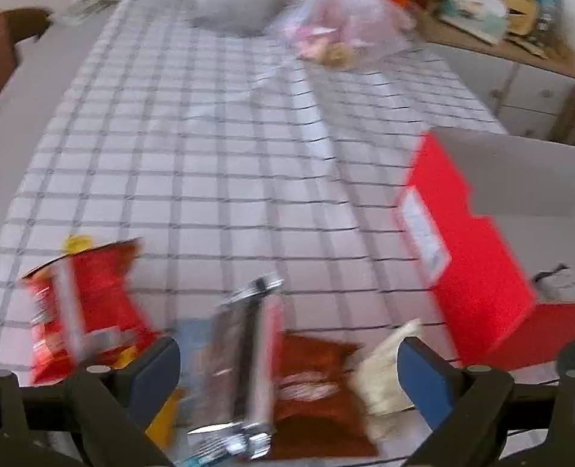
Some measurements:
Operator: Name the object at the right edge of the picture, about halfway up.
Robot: a red open box with a pale inside
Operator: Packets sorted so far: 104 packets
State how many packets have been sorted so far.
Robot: So far, 104 packets have been sorted.
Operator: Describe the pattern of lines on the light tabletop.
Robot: The tabletop is marked with thin, dark parallel lines, like the gaps between slats.
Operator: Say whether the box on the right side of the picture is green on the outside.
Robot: No, the outside of that box is red.
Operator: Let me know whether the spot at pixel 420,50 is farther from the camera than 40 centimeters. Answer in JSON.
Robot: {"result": true}
